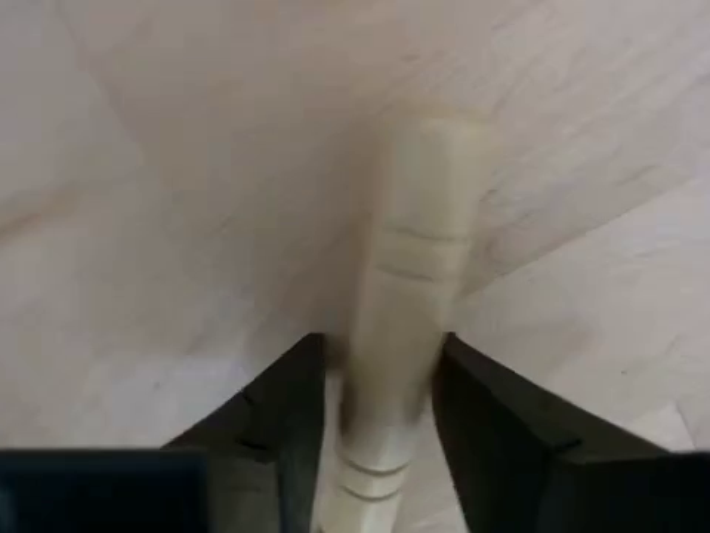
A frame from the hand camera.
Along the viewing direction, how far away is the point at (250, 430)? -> I'd estimate 62 mm.
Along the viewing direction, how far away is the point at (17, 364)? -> I'd estimate 103 mm.
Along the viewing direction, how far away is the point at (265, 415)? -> I'd estimate 66 mm.
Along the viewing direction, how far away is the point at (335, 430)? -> I'd estimate 114 mm.
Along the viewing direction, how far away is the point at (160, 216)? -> I'd estimate 98 mm.
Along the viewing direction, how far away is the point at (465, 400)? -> I'd estimate 84 mm.
